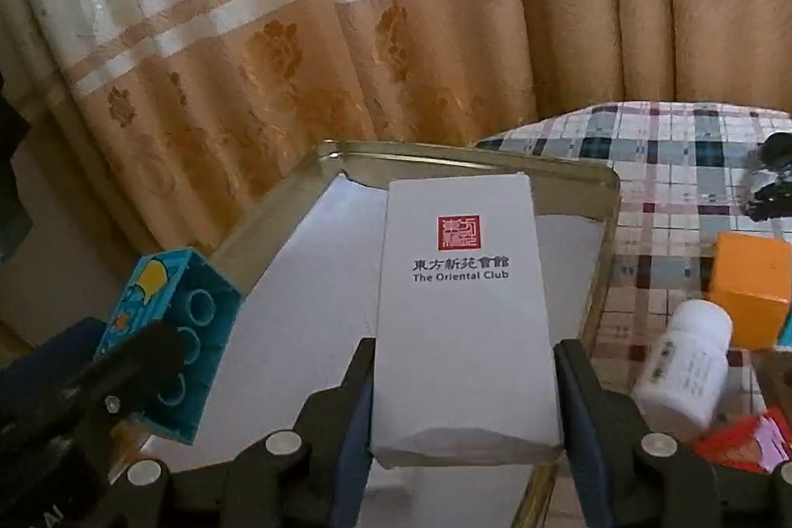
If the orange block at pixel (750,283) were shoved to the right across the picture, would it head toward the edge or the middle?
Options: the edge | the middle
the edge

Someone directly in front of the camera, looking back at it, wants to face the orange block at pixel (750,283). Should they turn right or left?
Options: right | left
left

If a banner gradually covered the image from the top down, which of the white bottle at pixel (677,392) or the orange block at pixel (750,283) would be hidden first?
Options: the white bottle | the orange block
the orange block

